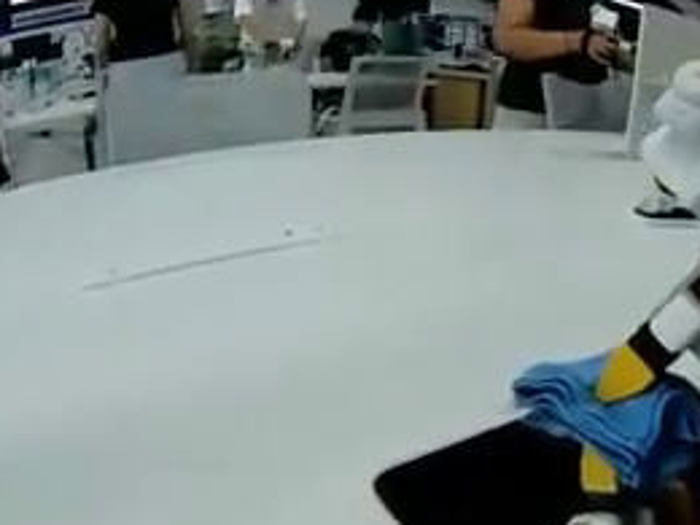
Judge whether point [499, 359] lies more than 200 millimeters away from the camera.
yes
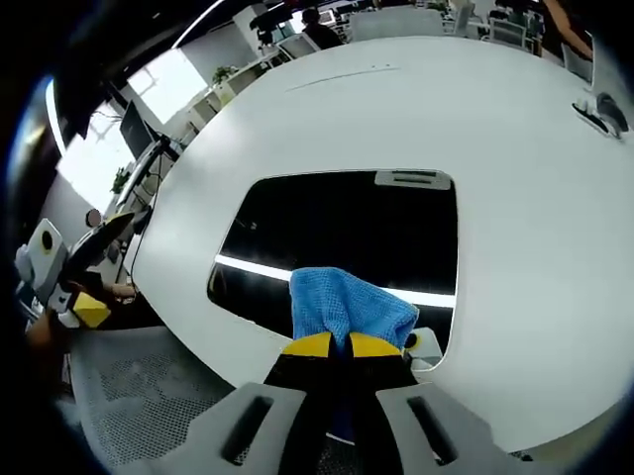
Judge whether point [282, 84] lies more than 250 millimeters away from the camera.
yes
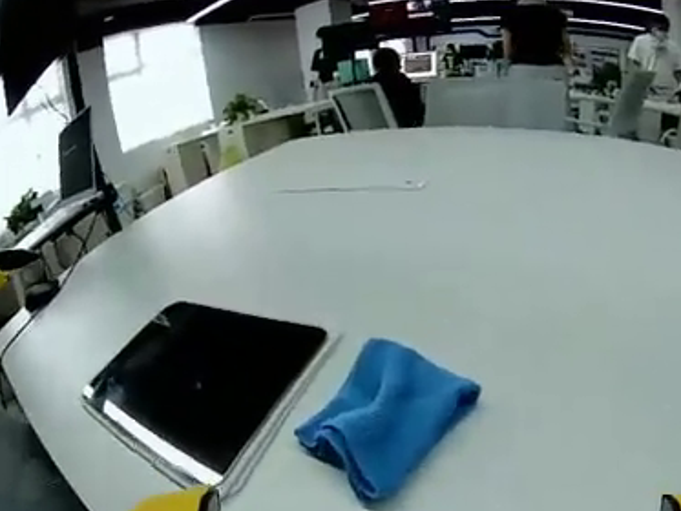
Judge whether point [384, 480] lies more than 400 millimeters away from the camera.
no
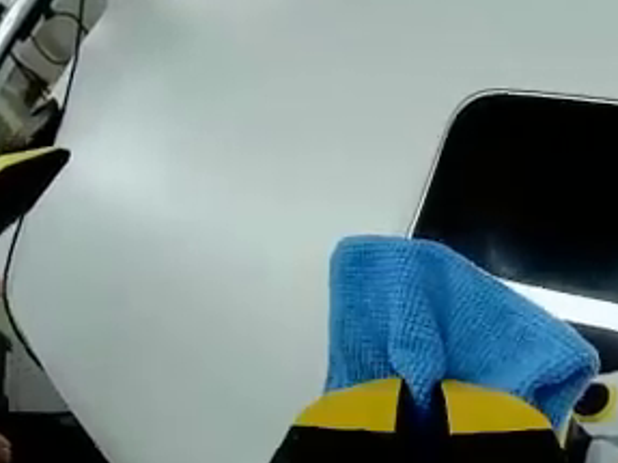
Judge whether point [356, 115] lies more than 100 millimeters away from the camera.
yes
